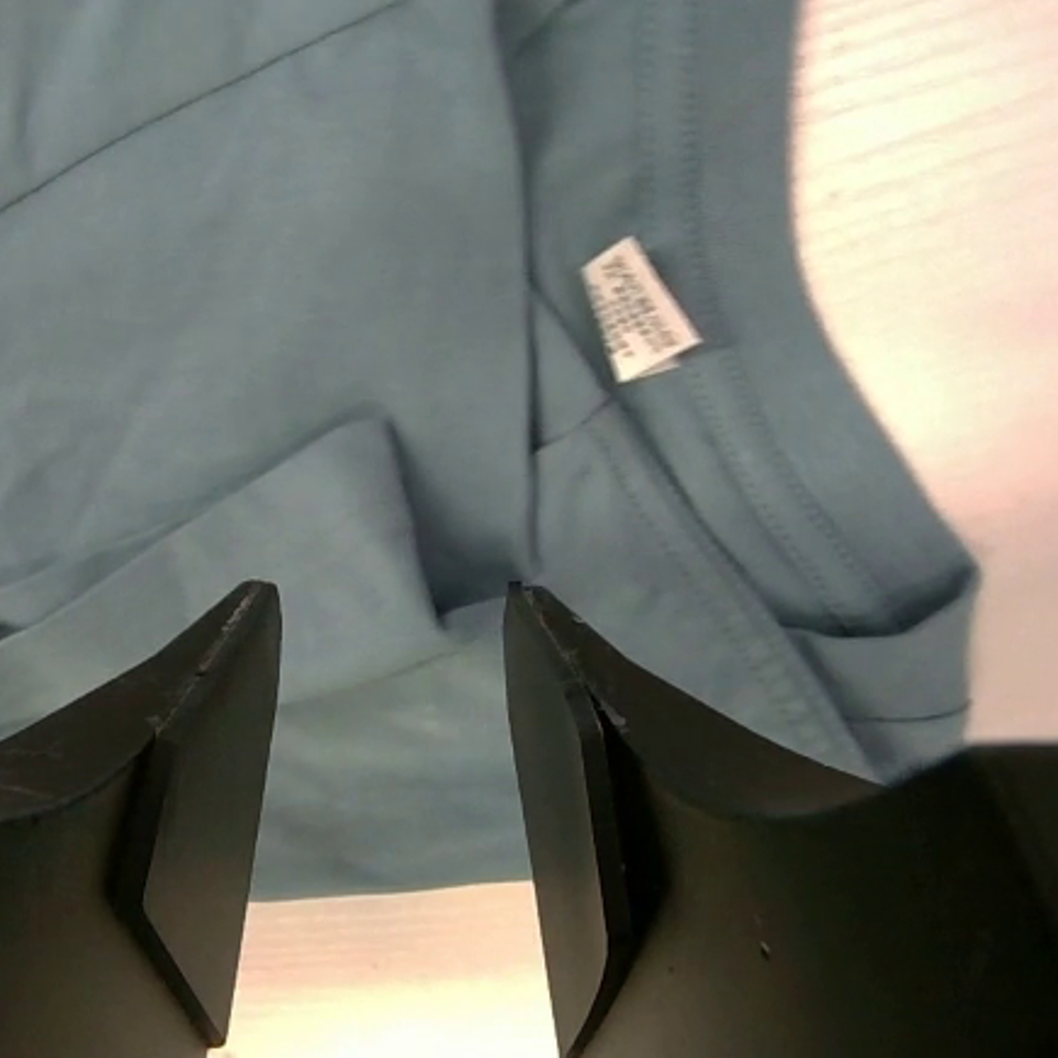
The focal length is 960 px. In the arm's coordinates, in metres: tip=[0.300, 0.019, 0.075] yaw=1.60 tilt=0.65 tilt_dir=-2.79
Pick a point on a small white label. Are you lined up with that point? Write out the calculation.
Small white label: at (648, 329)
Going straight down, the gripper lands at: (469, 484)
Gap right in the picture ≈ 0.037 m
Gap up in the picture ≈ 0.037 m
Picture right, in the arm's axes = (cos(yaw), sin(yaw)) = (cos(1.60), sin(1.60)) = (-0.029, 1.000)
Picture up, in the arm's axes = (-sin(yaw), cos(yaw)) = (-1.000, -0.029)
Move = gap right * picture right + gap up * picture up = 0.037 * (-0.029, 1.000) + 0.037 * (-1.000, -0.029) = (-0.038, 0.036) m
Goal = tip + move = (0.300, 0.019) + (-0.038, 0.036) = (0.262, 0.055) m
Distance to move = sqrt((-0.038)^2 + 0.036^2) = 0.052 m
Lined up (within 0.02 m)? 0.052 >= 0.02, so no
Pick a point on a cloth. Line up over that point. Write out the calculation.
Cloth: at (100, 254)
Going straight down, the gripper lands at: (469, 484)
Gap right in the picture ≈ -0.089 m
Gap up in the picture ≈ 0.052 m
Picture right, in the arm's axes = (cos(yaw), sin(yaw)) = (cos(1.60), sin(1.60)) = (-0.029, 1.000)
Picture up, in the arm's axes = (-sin(yaw), cos(yaw)) = (-1.000, -0.029)
Move = gap right * picture right + gap up * picture up = -0.089 * (-0.029, 1.000) + 0.052 * (-1.000, -0.029) = (-0.049, -0.091) m
Goal = tip + move = (0.300, 0.019) + (-0.049, -0.091) = (0.251, -0.072) m
Distance to move = sqrt((-0.049)^2 + (-0.091)^2) = 0.103 m
Lined up to begin with (within 0.02 m)? 0.103 >= 0.02, so no
